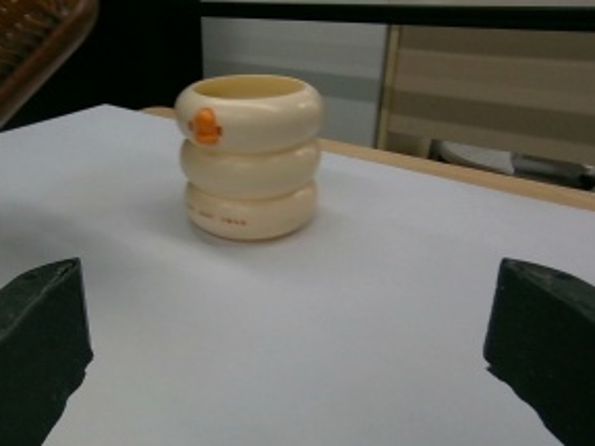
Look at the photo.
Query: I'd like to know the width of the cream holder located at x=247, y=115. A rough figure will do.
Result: 10 cm.
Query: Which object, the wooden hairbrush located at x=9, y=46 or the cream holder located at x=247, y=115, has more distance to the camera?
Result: The cream holder.
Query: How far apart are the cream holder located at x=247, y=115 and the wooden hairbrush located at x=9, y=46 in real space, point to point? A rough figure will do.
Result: 14 cm.
